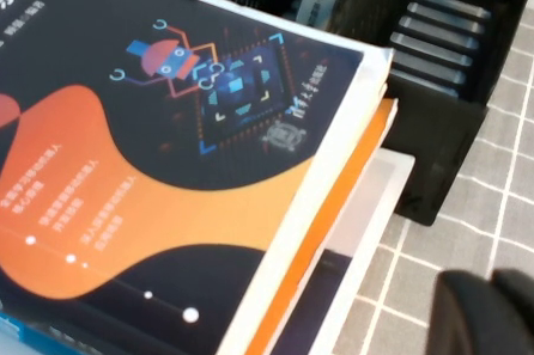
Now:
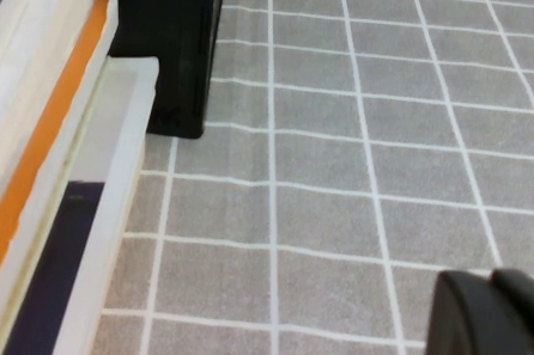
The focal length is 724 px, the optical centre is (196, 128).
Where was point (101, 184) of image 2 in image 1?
[349, 258]
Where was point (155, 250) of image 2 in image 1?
[372, 315]
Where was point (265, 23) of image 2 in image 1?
[514, 128]
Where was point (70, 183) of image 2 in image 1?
[325, 250]
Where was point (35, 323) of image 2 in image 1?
out of view
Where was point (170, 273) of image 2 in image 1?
[382, 338]
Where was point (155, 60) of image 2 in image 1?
[412, 158]
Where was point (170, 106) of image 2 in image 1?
[413, 194]
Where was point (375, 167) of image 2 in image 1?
out of view
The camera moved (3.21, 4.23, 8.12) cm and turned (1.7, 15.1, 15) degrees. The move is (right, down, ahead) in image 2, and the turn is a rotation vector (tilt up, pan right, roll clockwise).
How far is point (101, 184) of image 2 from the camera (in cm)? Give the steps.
Same point in image 1: (349, 258)
Lens distortion: small
Without the rotation = (349, 258) rotated by (-1.7, -15.1, -15) degrees = (189, 258)
Parallax in x = 189 - 101 = 88 px
Pixels from centre = 189 - 196 = -7 px
Depth = (focal length * move right - pixels from centre * move ahead) / parallax = (724 * 3.21 - (-7) * 8.12) / 88 = (2324.04 - (-56.84)) / 88 = 2380.88 / 88 = 27.1 cm
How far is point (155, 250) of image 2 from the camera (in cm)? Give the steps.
Same point in image 1: (372, 315)
Lens distortion: small
Without the rotation = (372, 315) rotated by (-1.7, -15.1, -15) degrees = (224, 305)
Parallax in x = 224 - 155 = 69 px
Pixels from centre = 224 - 196 = 28 px
Depth = (focal length * move right - pixels from centre * move ahead) / parallax = (724 * 3.21 - 28 * 8.12) / 69 = (2324.04 - 227.36) / 69 = 2096.68 / 69 = 30.4 cm
